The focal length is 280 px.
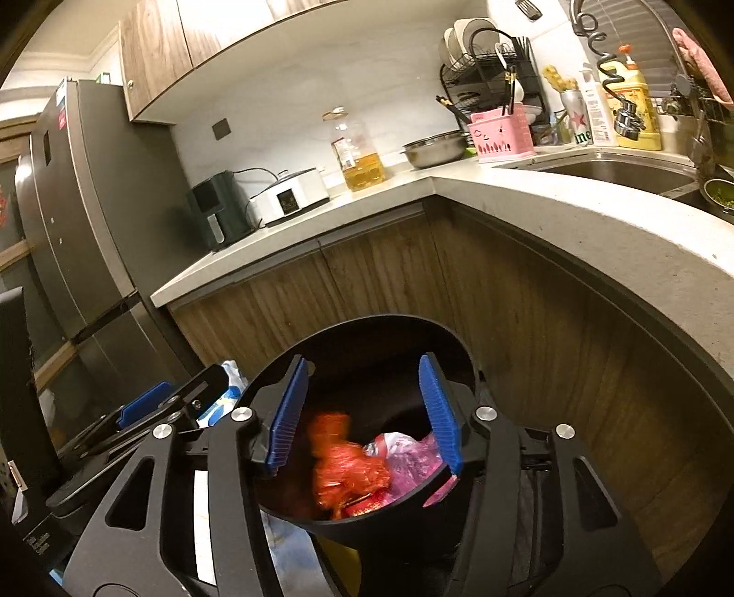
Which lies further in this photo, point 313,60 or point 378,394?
point 313,60

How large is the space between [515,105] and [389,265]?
54.1 cm

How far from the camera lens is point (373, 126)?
1.073 m

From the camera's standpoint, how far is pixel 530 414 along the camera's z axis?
17.87 inches

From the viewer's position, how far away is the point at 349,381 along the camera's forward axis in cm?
33.8

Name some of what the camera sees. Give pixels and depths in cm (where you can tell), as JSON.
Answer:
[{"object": "pink plastic bag", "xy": [413, 455]}, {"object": "black round bin", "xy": [367, 331], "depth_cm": 31.1}, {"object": "orange plastic bag", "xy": [344, 464], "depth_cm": 26.3}]

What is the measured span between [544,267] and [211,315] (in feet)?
2.973

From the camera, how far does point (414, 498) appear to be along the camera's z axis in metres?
0.123

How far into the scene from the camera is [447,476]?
0.444 ft

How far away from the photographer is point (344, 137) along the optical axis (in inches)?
35.62

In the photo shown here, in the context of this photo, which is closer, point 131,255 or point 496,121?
point 496,121

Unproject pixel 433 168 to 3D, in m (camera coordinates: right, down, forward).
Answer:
(0.233, -0.412, 0.851)

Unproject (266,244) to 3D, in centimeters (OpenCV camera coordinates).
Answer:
(-26.2, -12.9, 71.7)

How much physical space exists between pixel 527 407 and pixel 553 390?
0.516 feet

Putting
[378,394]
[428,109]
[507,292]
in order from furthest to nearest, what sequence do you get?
1. [428,109]
2. [507,292]
3. [378,394]

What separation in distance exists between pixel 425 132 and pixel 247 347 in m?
1.138

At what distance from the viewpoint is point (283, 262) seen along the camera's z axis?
2.476 feet

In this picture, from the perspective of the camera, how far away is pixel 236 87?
0.959 m
